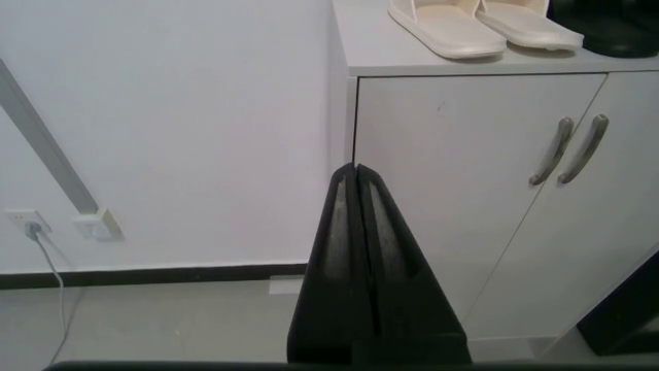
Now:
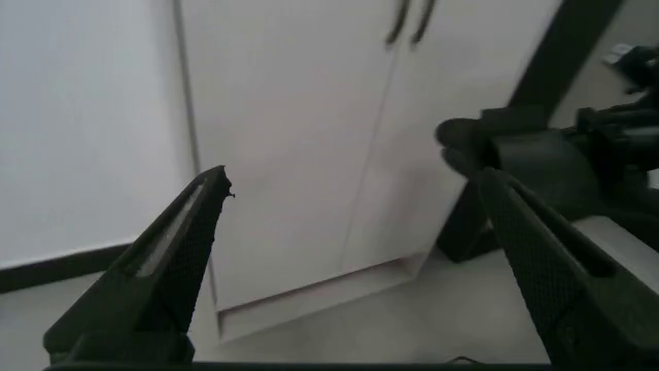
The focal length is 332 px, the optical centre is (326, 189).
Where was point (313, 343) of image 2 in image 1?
out of view
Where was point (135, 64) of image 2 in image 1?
[322, 143]
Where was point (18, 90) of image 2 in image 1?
[246, 155]
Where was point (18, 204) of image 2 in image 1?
[227, 222]
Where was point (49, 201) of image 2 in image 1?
[245, 223]
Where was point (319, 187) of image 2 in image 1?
[452, 279]
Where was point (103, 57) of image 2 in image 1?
[302, 137]
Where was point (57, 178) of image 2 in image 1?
[253, 210]
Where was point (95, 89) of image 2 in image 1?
[291, 157]
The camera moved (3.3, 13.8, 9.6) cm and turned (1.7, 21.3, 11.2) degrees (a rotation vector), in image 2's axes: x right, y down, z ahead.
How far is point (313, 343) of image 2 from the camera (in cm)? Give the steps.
Match in image 1: out of view, so can't triangulate
Estimated depth ~ 65.6 cm
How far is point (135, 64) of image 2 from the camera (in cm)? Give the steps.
Match in image 1: (322, 143)
Lens distortion: small
Without the rotation = (322, 143) rotated by (-1.7, -21.3, -11.2) degrees = (184, 164)
Disparity in y = 164 - 64 = 100 px
Pixels from centre = 164 - 189 = -25 px
Depth = (focal length * move down - pixels from centre * move ahead) / disparity = (332 * 13.8 - (-25) * 9.6) / 100 = (4581.6 - (-240)) / 100 = 4821.6 / 100 = 48.2 cm
